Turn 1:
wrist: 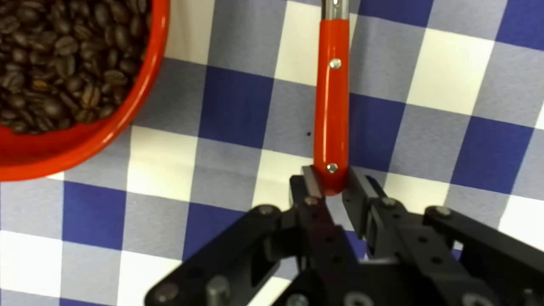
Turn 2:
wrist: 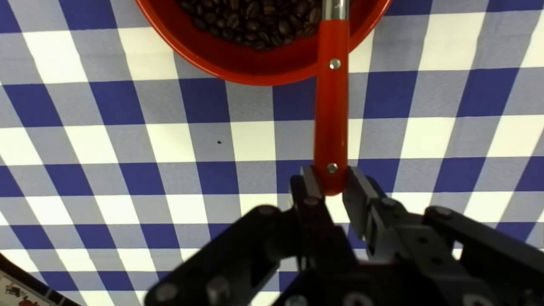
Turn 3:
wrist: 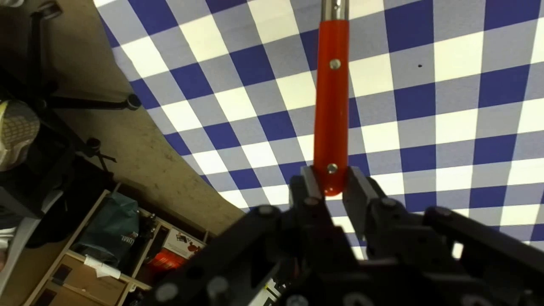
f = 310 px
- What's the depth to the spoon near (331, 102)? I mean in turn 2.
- 15.0cm
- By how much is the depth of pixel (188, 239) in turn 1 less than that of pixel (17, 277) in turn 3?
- 121.2cm
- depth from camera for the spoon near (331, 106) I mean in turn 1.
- 14.4cm
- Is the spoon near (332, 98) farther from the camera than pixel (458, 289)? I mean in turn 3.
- yep
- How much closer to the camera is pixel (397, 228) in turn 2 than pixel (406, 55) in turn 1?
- 7.4cm
